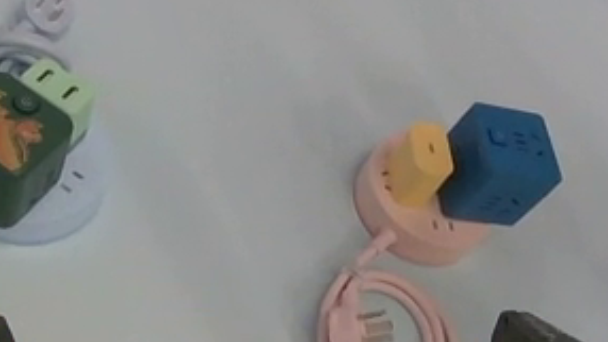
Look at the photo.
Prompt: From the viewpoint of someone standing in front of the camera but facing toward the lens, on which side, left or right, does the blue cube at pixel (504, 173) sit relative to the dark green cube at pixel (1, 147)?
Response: left

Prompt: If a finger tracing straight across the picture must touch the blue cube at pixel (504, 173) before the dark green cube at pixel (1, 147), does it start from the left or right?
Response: right

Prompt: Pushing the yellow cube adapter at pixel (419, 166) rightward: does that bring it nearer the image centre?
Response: no

